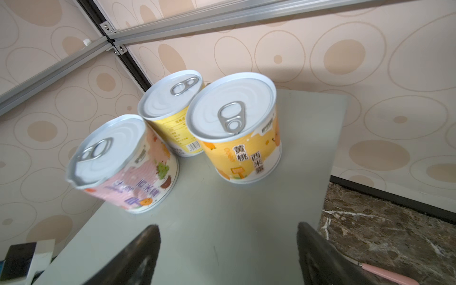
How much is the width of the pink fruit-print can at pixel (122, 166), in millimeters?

95mm.

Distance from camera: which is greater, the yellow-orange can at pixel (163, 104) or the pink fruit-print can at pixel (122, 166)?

The yellow-orange can.

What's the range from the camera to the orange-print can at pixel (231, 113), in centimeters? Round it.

12cm.

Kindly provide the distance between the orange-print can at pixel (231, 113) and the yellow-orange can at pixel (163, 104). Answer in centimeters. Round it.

8cm.

